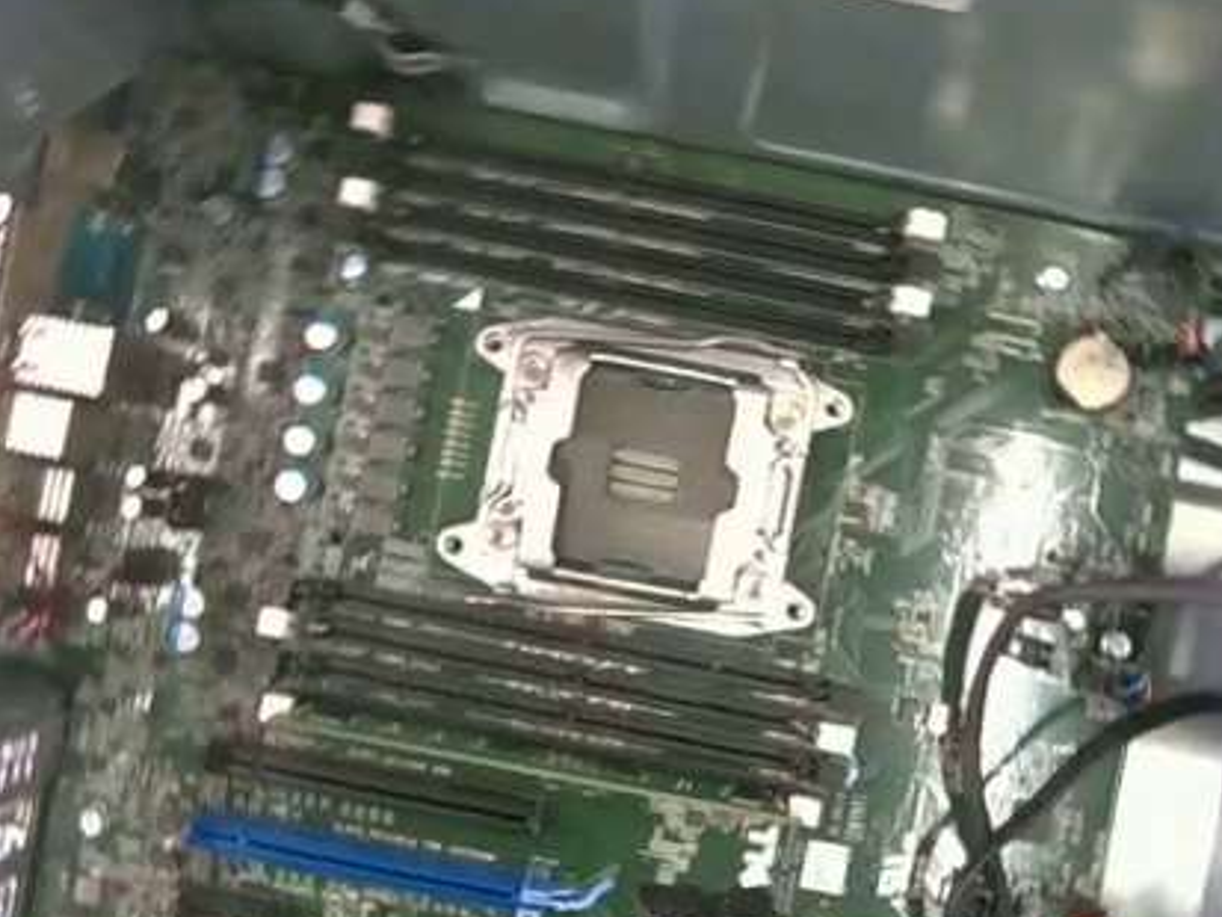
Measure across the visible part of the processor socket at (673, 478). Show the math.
Actual size ~ 8.3 cm
Edges: (492, 445), (797, 501)
Apparent size = sqrt((797 - 492)**2 + (501 - 445)**2) = 310 px
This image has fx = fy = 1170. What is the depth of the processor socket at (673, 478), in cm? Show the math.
Distance from the camera = focal length * actual size / apparent size = 1170 * 8.3 / 310 = 31.3 cm
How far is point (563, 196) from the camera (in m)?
0.316
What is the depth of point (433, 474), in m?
0.317
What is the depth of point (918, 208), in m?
0.301
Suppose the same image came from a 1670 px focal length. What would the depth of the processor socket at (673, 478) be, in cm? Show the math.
Distance from the camera = focal length * actual size / apparent size = 1670 * 8.3 / 310 = 44.7 cm
